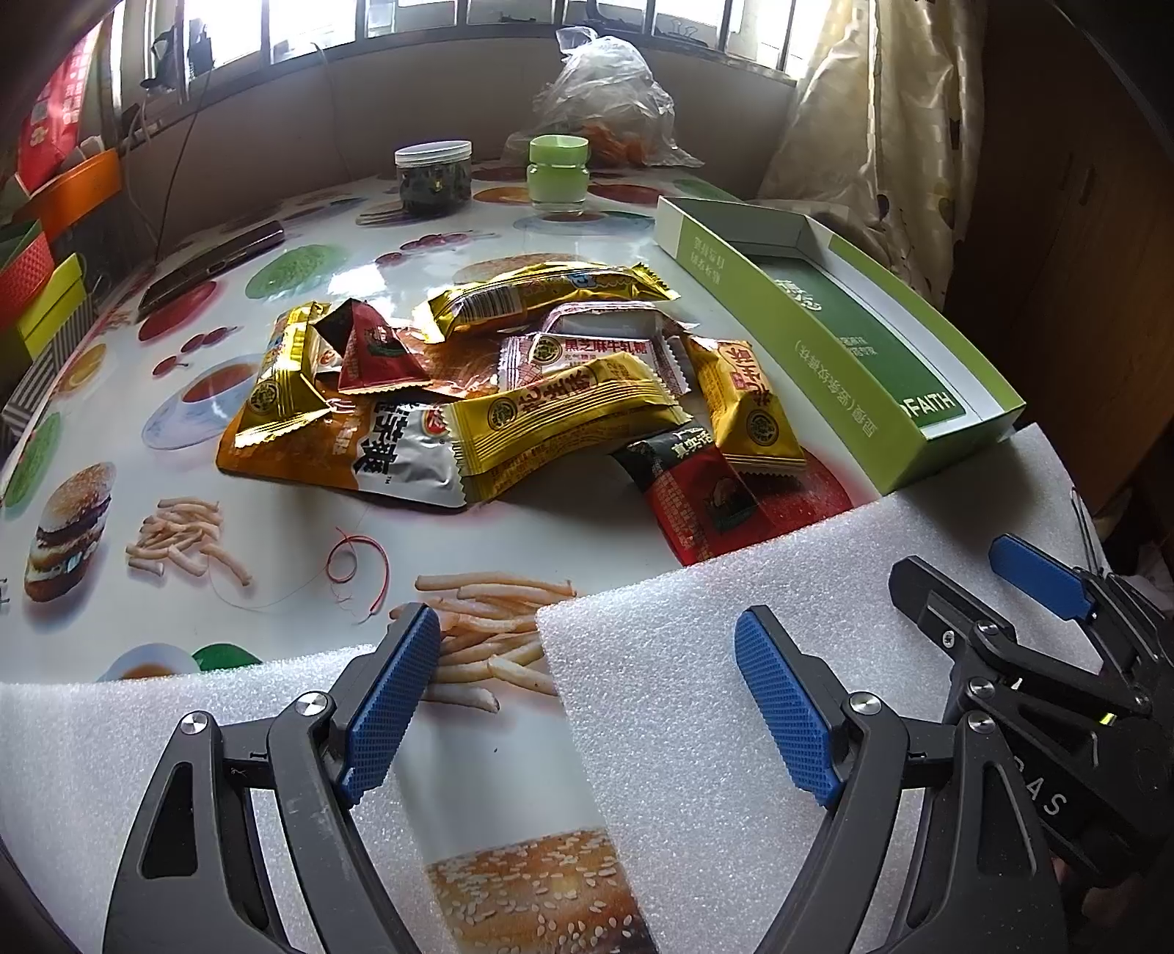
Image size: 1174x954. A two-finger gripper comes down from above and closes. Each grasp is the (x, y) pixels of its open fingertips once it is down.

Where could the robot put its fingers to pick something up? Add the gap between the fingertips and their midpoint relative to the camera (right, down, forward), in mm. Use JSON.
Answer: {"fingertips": [[250, 385], [433, 332]], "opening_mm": 87, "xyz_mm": [-105, -58, 166]}

